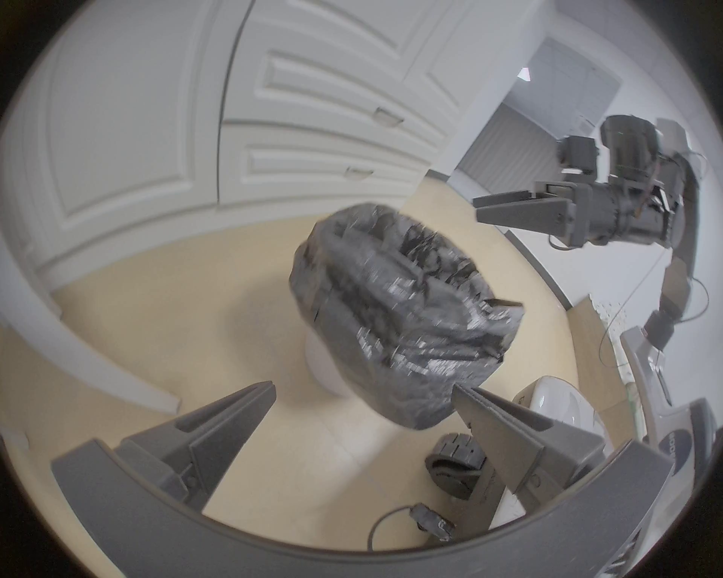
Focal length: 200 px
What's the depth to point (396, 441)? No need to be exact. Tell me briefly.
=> From the lens, point (396, 441) is about 12 inches away.
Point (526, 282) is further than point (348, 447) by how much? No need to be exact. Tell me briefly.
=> Along the optical axis, point (526, 282) is offset behind point (348, 447) by 37 inches.
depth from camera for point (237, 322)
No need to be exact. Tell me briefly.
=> Point (237, 322) is at a depth of 13 inches.
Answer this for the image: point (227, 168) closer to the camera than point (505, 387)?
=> Yes
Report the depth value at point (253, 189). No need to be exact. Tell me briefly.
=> Point (253, 189) is at a depth of 15 inches.
